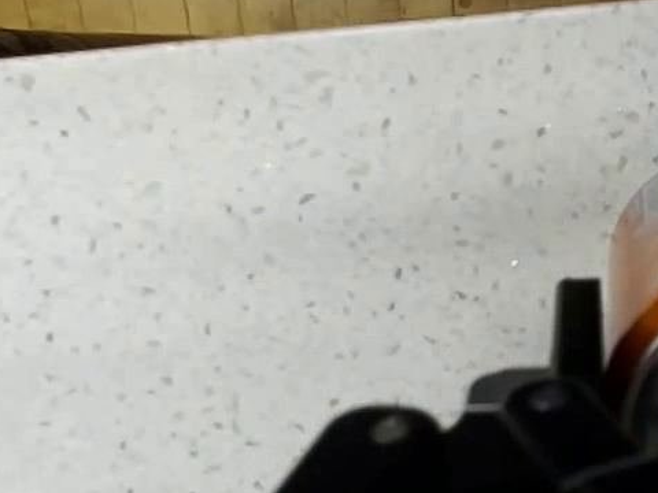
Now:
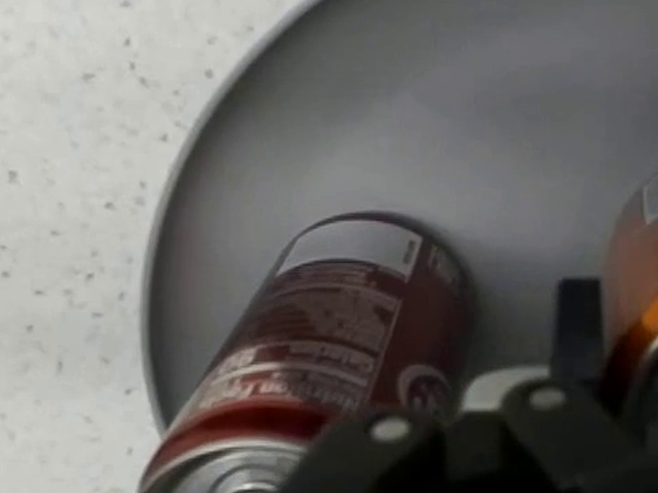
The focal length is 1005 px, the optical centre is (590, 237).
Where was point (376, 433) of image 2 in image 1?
on the gripper
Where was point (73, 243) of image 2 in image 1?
out of view
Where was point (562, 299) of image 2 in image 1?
on the gripper
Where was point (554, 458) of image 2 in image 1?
on the gripper
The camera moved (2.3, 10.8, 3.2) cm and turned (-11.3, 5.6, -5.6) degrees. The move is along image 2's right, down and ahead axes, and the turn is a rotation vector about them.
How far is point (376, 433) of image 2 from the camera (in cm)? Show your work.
In image 1: it moves with the camera, so can't triangulate
Estimated depth ≈ 11.5 cm
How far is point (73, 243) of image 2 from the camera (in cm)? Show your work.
In image 1: out of view, so can't triangulate
Estimated depth ≈ 27.4 cm
